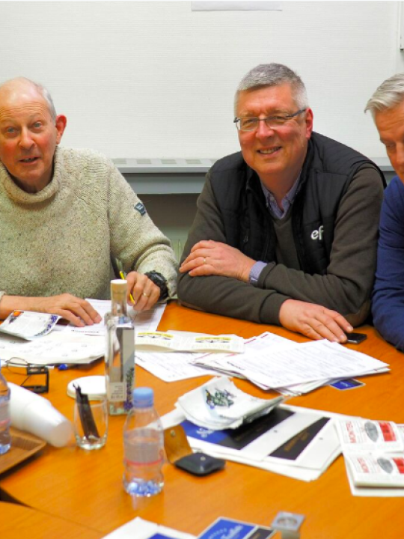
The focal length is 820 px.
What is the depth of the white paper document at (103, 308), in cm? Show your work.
Edges: (59, 325), (153, 331)
Real size ≈ 26.7 cm
Size in pixels = √((153 − 59)² + (331 − 325)²) = 94 px
Distance from the camera = focal length × real size / size in pixels = 820 × 26.7 / 94 = 232.9 cm
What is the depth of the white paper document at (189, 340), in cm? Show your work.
Edges: (134, 340), (245, 343)
Real size ≈ 27.9 cm
Size in pixels = √((245 − 134)² + (343 − 340)²) = 111 px
Distance from the camera = focal length × real size / size in pixels = 820 × 27.9 / 111 = 206.1 cm
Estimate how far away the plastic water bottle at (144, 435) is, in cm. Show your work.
Edges: (144, 386), (144, 497)
Real size ≈ 17.7 cm
Size in pixels = 497 − 386 = 111 px
Distance from the camera = focal length × real size / size in pixels = 820 × 17.7 / 111 = 130.8 cm
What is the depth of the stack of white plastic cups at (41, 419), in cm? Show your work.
Edges: (9, 403), (74, 434)
Real size ≈ 13.1 cm
Size in pixels = √((74 − 9)² + (434 − 403)²) = 72 px
Distance from the camera = focal length × real size / size in pixels = 820 × 13.1 / 72 = 149.2 cm
